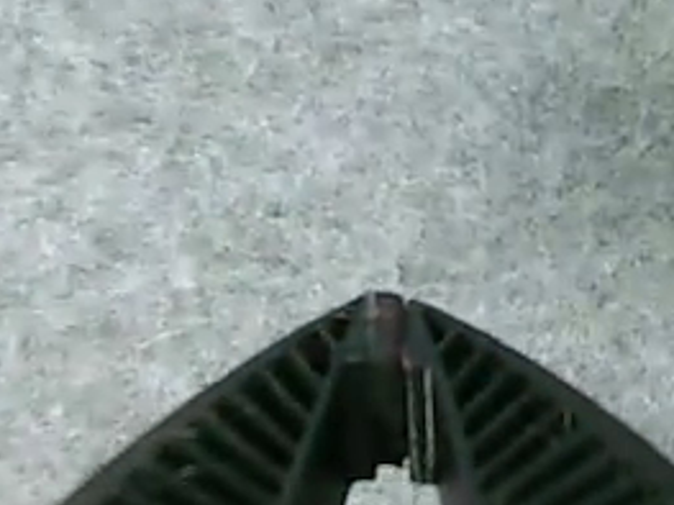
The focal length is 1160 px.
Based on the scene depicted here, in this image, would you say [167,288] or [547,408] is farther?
[167,288]

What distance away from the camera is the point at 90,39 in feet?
0.553

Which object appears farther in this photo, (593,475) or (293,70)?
(293,70)

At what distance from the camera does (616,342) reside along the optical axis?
17.0cm

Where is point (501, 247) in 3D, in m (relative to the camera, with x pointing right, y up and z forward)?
(0.024, 0.001, 0.169)

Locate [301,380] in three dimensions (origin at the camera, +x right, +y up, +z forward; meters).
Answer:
(-0.003, -0.012, 0.117)

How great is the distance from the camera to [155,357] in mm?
174

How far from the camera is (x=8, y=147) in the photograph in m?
0.171

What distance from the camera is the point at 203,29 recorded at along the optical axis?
0.548ft

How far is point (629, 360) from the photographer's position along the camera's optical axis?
6.68 inches

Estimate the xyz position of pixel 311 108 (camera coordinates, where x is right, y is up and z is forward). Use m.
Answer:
(-0.004, 0.021, 0.168)

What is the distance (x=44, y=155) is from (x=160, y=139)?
0.016 meters

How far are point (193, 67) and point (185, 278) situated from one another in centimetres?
3.0

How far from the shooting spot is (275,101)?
0.551 ft

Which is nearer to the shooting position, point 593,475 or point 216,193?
point 593,475

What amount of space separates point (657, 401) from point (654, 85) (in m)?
0.046

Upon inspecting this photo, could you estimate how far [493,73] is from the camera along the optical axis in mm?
165

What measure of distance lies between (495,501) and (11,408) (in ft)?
0.323

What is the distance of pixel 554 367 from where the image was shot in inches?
6.72

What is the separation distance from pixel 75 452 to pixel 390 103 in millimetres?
68

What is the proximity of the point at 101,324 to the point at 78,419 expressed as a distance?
0.014 metres
